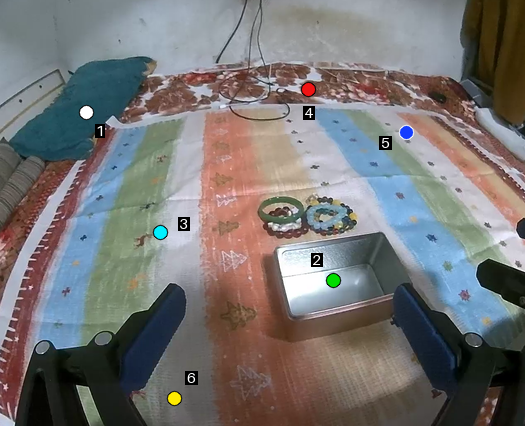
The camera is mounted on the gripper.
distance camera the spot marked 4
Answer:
That's 86.7 cm.
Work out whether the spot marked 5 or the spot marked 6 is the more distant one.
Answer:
Looks like the spot marked 5.
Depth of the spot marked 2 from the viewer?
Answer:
31.8 cm, roughly.
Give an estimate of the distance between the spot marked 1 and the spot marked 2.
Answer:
Around 84.0 cm, point to point.
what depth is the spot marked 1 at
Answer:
62.8 cm, roughly.
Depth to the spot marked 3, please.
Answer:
About 38.4 cm.
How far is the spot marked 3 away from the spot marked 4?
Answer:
About 76.5 cm apart.
